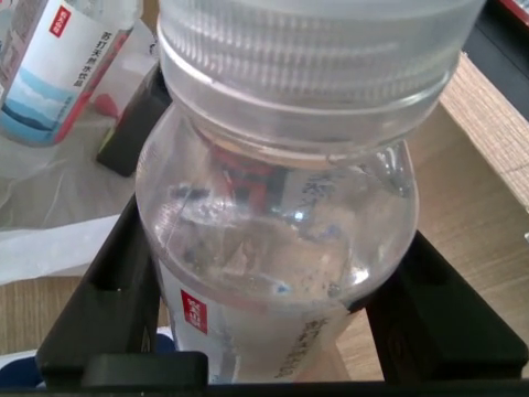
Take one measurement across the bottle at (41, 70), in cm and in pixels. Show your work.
Actual span: about 6.1 cm
Opposite edges: (2, 47), (88, 99)
Span in the image = sqrt((88 - 2)^2 + (99 - 47)^2) = 100 px
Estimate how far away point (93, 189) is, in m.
0.307
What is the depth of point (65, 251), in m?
0.207
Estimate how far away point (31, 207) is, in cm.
26.5
